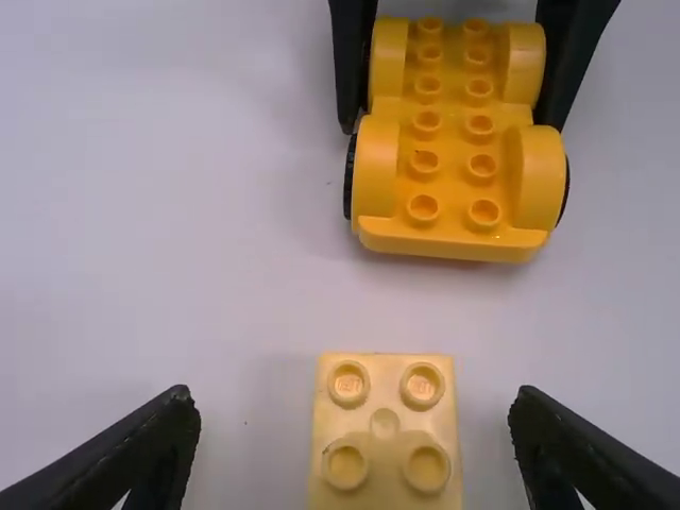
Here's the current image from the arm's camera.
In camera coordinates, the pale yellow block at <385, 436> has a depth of 8.9 cm.
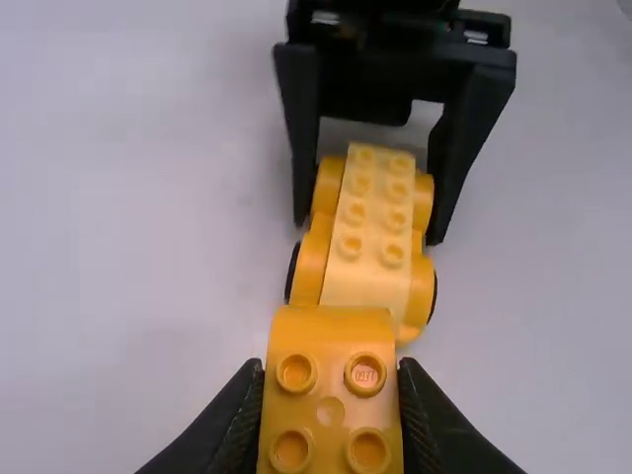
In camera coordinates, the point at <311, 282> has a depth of 14.4 cm.
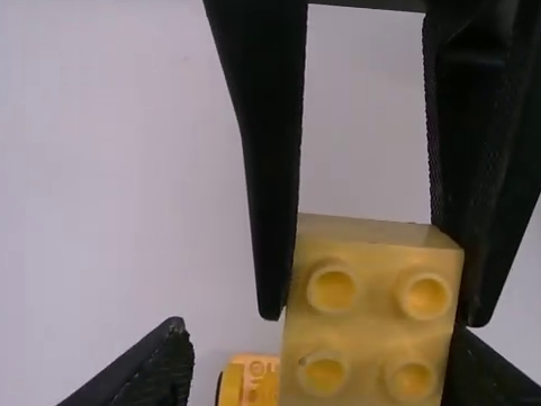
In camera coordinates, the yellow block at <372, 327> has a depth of 7.8 cm.
